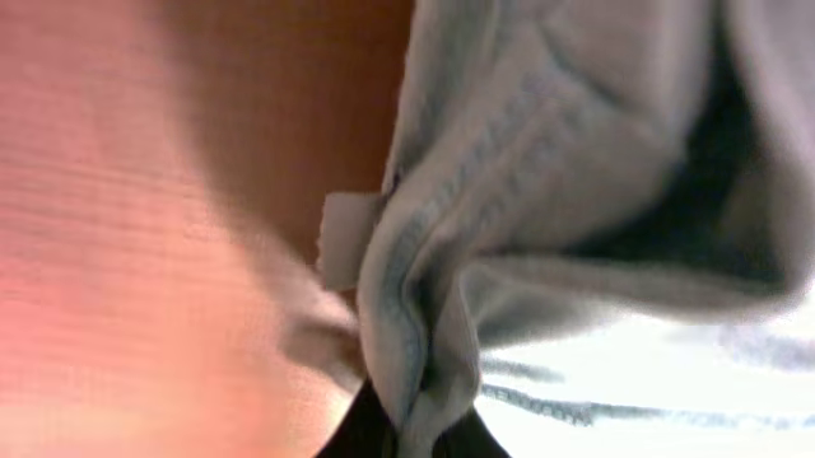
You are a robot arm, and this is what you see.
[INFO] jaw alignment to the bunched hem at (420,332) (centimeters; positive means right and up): [0.3, 1.1]
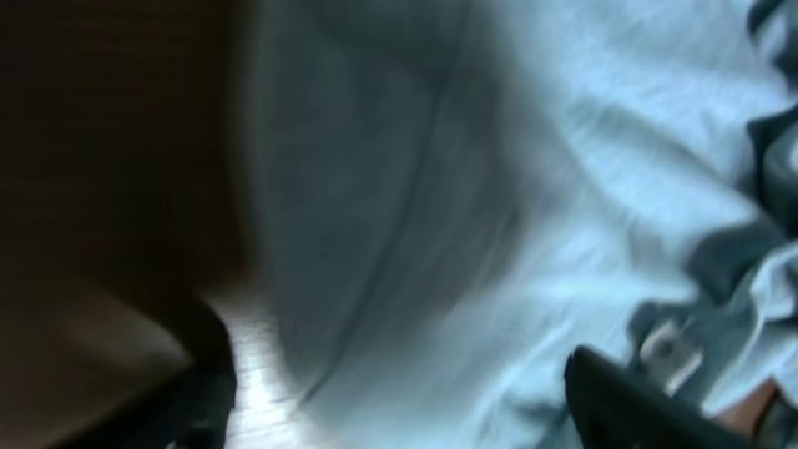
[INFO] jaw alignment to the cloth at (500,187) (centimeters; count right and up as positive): [2.9, 3.0]
